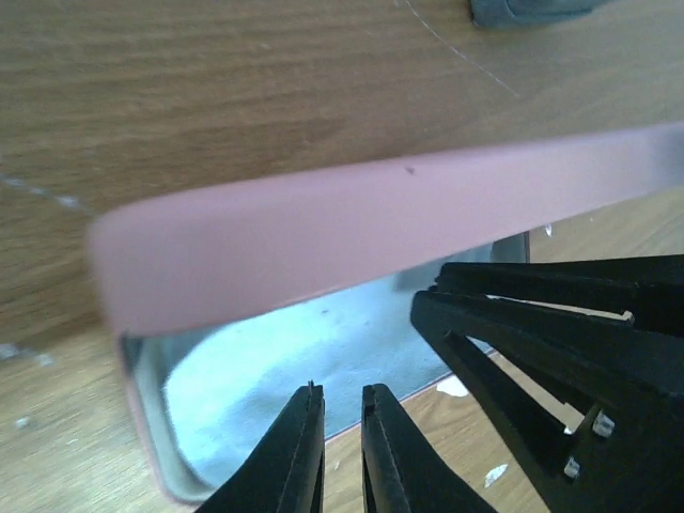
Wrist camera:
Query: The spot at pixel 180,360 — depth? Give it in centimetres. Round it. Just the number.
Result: 12
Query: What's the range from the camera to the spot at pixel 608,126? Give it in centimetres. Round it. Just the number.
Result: 24
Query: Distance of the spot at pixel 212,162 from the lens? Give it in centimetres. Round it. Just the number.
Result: 12
